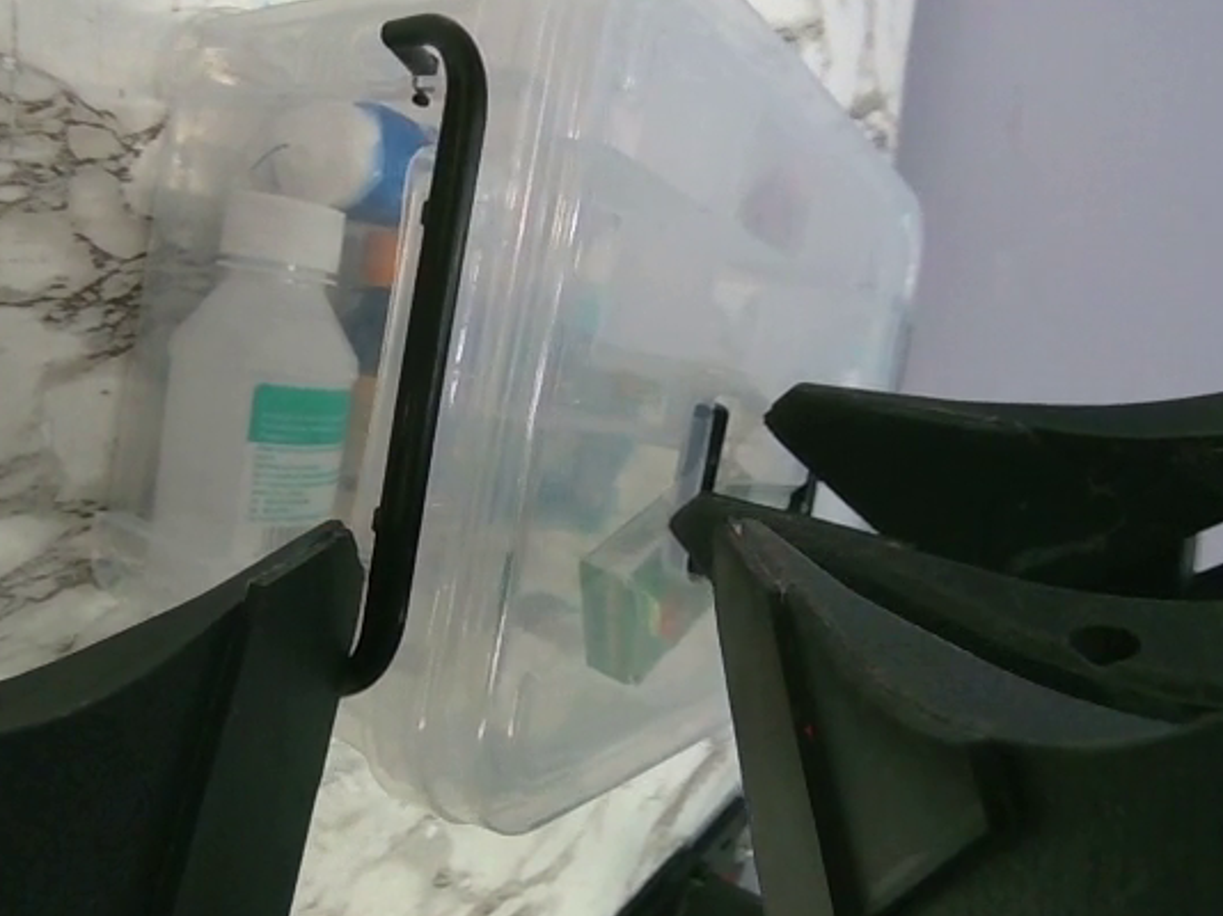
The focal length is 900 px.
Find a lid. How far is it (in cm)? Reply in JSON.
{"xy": [266, 225], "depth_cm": 22.6}
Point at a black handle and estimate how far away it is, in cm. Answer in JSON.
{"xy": [415, 35], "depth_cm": 14.6}
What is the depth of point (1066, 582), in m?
0.198
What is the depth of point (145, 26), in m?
0.214
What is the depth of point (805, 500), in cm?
25.5
